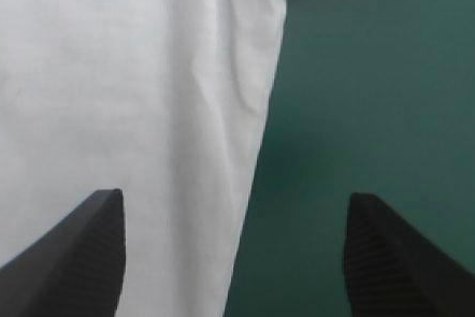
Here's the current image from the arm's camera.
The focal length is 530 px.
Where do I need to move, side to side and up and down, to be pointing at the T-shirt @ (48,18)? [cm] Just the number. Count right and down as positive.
-6.4, -3.1
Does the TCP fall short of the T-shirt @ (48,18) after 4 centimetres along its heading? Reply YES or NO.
YES
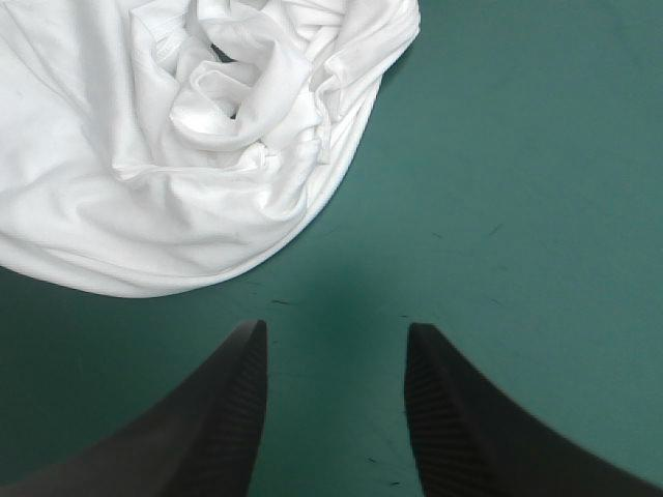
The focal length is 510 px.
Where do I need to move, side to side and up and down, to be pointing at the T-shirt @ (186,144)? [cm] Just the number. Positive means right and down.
-8.5, -1.1
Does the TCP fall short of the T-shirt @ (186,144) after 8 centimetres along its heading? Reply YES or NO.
YES
